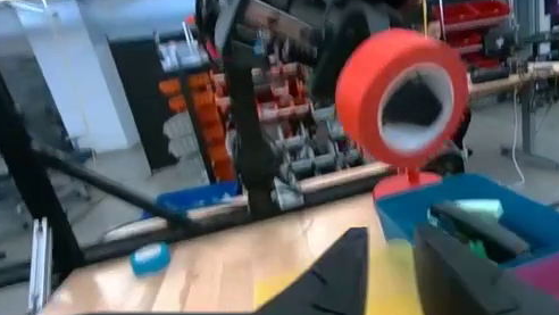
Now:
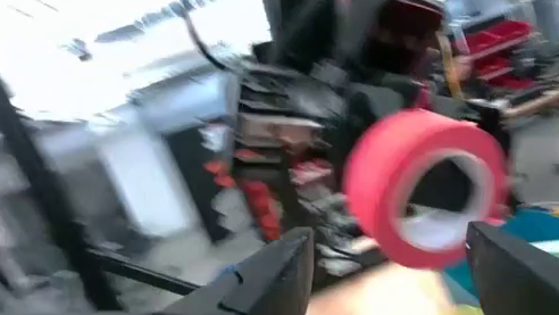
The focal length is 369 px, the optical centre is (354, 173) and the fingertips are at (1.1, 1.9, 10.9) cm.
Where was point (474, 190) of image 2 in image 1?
[439, 110]
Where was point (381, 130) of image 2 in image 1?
[374, 41]
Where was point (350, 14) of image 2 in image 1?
out of view
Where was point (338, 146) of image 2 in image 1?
[328, 55]
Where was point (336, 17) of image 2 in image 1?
out of view
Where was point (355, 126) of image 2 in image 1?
[348, 38]
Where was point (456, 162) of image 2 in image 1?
[430, 82]
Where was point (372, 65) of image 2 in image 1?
out of view
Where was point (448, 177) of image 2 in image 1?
[419, 96]
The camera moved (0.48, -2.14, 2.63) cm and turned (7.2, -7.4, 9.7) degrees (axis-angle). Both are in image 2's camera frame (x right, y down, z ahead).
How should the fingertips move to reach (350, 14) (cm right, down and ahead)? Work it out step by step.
In image 1: out of view, so can't triangulate
Depth by eye ≈ 23.0 cm
Right of the camera = (x - centre x) * depth / focal length = (350 - 354) * 23.0 / 369 = -0.2 cm
Down from the camera = (y - centre y) * depth / focal length = (14 - 173) * 23.0 / 369 = -9.9 cm
From the fingertips = (right, down, depth) - fingertips = (-0.2, -9.9, 23.0) - (1.1, 1.9, 10.9) = (-1.3, -11.8, 12.1) cm
Would closing now pinch that exact spot? no
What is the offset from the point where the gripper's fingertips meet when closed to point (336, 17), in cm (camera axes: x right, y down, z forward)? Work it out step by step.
In image 1: out of view, so can't triangulate
Depth by eye ≈ 25.4 cm
Right of the camera = (x - centre x) * depth / focal length = (336 - 354) * 25.4 / 369 = -1.2 cm
Down from the camera = (y - centre y) * depth / focal length = (17 - 173) * 25.4 / 369 = -10.7 cm
From the fingertips = (right, down, depth) - fingertips = (-1.2, -10.7, 25.4) - (1.1, 1.9, 10.9) = (-2.3, -12.6, 14.5) cm
Would closing now pinch that exact spot? no
